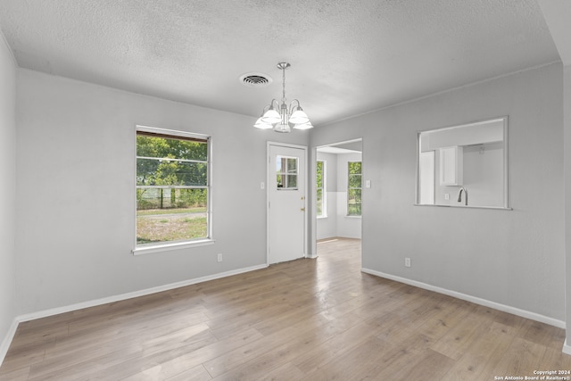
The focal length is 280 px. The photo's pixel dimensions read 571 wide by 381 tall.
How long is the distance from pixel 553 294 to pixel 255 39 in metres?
3.65

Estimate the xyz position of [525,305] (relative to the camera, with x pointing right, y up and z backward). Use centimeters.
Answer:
(247, -119, -285)

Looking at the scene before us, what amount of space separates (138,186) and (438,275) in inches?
159

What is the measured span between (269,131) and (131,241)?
2677 mm

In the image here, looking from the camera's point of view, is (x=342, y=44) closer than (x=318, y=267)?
Yes

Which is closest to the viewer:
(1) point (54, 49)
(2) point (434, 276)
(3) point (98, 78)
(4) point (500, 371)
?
(4) point (500, 371)

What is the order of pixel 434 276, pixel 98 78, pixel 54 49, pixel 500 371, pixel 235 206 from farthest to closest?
1. pixel 235 206
2. pixel 434 276
3. pixel 98 78
4. pixel 54 49
5. pixel 500 371

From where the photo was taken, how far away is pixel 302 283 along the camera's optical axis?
3957mm

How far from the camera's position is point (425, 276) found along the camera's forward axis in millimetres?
3695

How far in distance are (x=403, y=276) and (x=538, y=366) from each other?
74.6 inches

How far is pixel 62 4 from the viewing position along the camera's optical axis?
185 cm

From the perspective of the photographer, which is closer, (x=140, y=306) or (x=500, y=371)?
(x=500, y=371)

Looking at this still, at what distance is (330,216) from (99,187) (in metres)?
5.74

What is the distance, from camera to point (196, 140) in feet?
13.6

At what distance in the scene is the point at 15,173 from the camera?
275 cm

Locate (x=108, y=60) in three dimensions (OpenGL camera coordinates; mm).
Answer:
(-1682, 1237, -2627)

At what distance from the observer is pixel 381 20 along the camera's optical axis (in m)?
2.00

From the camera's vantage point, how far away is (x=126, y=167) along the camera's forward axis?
3436 millimetres

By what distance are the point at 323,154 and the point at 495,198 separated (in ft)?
15.5

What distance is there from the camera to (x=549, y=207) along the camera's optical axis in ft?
8.86

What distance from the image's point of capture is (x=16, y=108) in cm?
276

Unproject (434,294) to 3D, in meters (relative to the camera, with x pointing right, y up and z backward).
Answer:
(1.89, -1.31, -3.50)

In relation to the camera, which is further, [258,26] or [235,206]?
[235,206]
